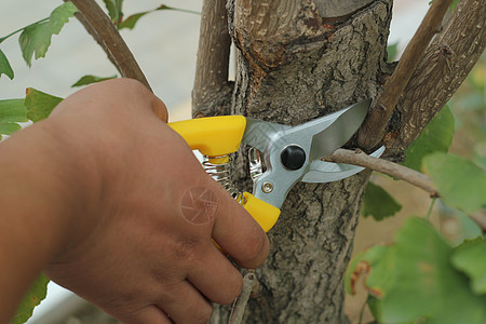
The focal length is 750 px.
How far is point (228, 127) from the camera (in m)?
0.45
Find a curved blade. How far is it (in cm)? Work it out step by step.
Position in the image: (334, 170)
Endpoints: (301, 179), (383, 151)
Size in pixels = sqrt((383 - 301)^2 + (179 - 151)^2) = 87 px
True size ≈ 5.6 cm
Depth = focal length * true size / size in pixels = 750 * 5.6 / 87 = 48.3 cm
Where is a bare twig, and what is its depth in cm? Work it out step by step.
Position in the image: (383, 167)
Endpoints: (334, 151), (436, 190)
Size in pixels = sqrt((436 - 334)^2 + (190 - 151)^2) = 109 px
True size ≈ 6.3 cm
Depth = focal length * true size / size in pixels = 750 * 6.3 / 109 = 43.3 cm
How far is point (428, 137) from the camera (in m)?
0.57
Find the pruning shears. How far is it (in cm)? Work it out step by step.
Position in the image: (274, 153)
Endpoints: (192, 149), (382, 147)
Size in pixels = sqrt((382 - 192)^2 + (149 - 147)^2) = 190 px
True size ≈ 11.8 cm
Depth = focal length * true size / size in pixels = 750 * 11.8 / 190 = 46.6 cm
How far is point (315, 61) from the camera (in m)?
0.46
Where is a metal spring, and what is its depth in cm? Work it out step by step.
Position in the image: (224, 178)
Endpoints: (204, 156), (244, 203)
Size in pixels = sqrt((244 - 204)^2 + (203 - 156)^2) = 62 px
True size ≈ 3.9 cm
Depth = focal length * true size / size in pixels = 750 * 3.9 / 62 = 47.2 cm
